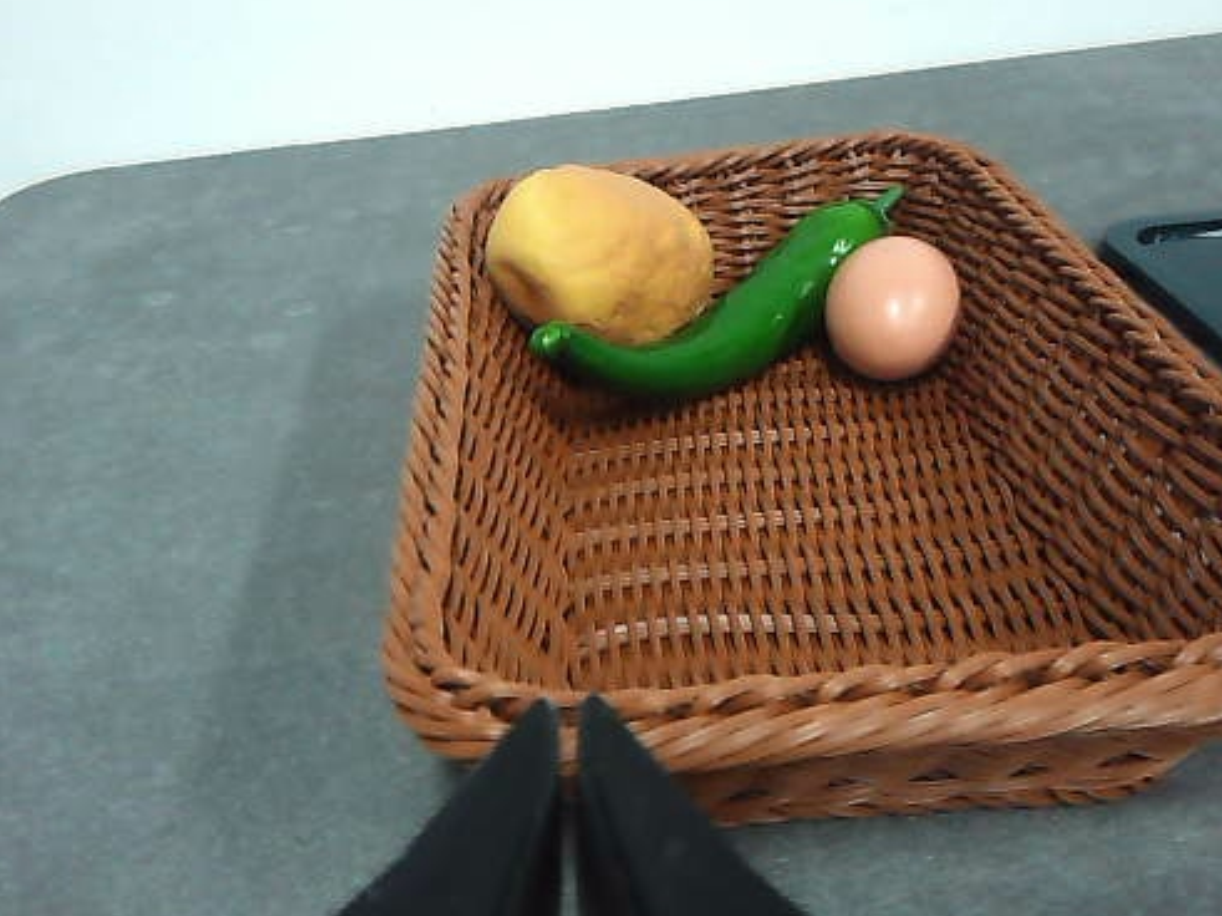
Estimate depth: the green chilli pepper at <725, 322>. Around 0.379 m
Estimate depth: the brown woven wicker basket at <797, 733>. Around 0.195 m
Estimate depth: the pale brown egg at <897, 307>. Around 0.360 m
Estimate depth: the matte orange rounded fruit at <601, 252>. Around 0.349 m
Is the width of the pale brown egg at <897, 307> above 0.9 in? Yes
